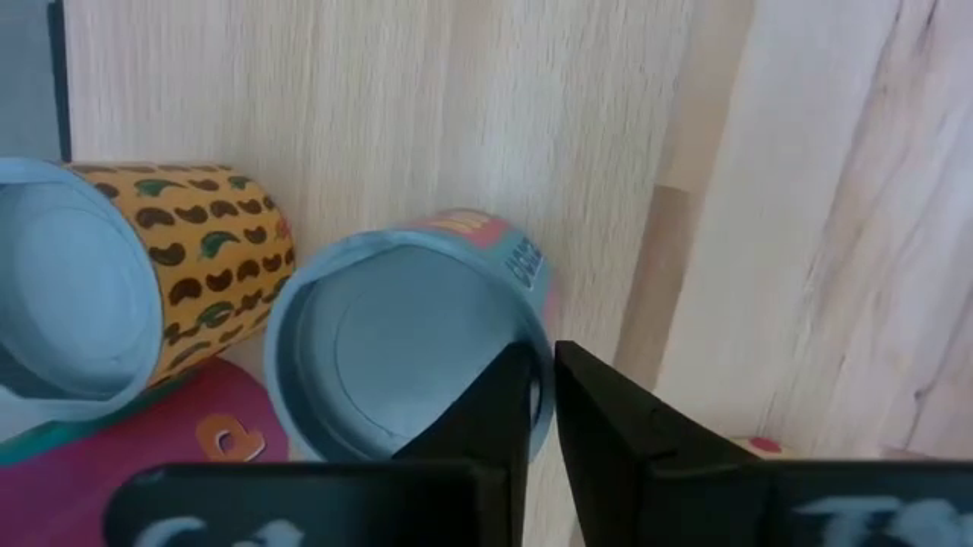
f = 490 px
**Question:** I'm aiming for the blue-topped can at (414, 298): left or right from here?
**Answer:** Left

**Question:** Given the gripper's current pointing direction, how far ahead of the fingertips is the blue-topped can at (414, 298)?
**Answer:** 0.009 meters

